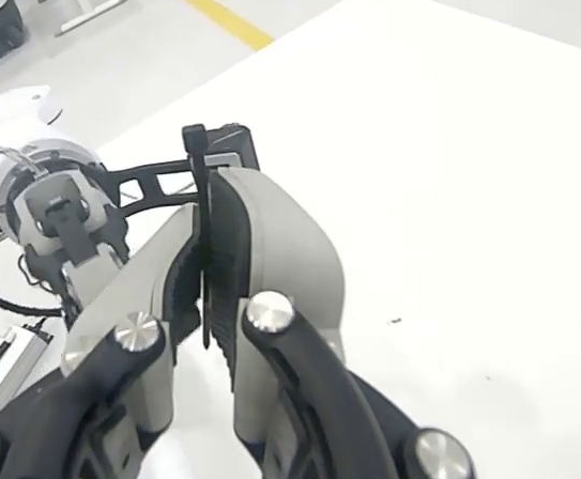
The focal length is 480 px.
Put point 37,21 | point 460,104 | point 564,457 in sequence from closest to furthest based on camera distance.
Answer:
point 564,457
point 460,104
point 37,21

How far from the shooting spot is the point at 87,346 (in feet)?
0.269

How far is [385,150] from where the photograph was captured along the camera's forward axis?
0.565 metres

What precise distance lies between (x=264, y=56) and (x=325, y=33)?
99 millimetres

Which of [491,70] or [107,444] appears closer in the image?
[107,444]

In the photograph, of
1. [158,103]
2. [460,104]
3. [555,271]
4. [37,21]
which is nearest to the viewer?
[555,271]

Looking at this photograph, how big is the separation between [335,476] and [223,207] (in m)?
0.062

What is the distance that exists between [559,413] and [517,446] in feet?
0.125

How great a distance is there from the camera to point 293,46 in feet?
2.392

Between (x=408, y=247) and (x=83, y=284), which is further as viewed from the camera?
(x=408, y=247)

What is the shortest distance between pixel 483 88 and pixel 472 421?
0.378 m

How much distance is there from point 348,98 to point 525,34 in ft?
0.721

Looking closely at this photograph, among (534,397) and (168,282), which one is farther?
(534,397)

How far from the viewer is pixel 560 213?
0.477 meters

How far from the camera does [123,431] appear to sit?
0.262 feet

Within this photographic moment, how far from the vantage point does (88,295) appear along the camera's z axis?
0.184 metres

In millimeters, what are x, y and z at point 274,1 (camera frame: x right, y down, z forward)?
(-88, -1109, 2132)

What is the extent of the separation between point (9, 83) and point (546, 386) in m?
2.713

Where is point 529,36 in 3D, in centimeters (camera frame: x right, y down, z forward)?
(28.0, -25.0, 61.9)

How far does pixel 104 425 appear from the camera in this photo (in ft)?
0.246

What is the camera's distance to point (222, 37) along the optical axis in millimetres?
2043

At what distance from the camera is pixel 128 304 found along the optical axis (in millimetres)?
91

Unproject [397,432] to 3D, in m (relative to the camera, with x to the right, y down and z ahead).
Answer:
(0.016, 0.030, 0.083)
